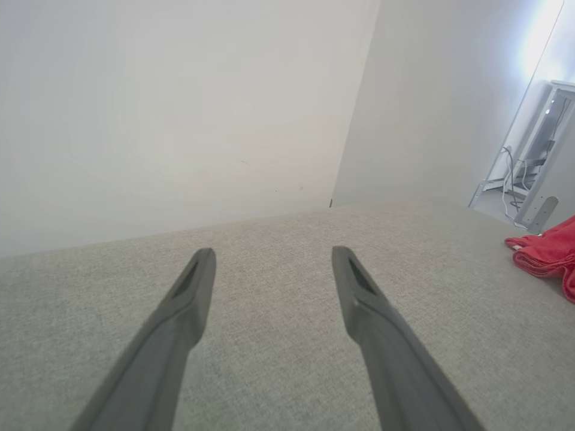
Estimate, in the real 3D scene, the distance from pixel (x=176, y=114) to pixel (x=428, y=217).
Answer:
15.5in
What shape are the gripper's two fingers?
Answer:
They are long and narrow with rounded tips.
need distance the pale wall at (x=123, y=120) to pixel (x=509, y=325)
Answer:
18.8in
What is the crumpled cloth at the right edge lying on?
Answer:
It is lying on the grey, speckled flat surface.
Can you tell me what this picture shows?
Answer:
A mostly empty grey speckled surface with pale upright panels behind it, two dark gripper fingers in front, a piece of red fabric at the right edge, and some cables in the background.
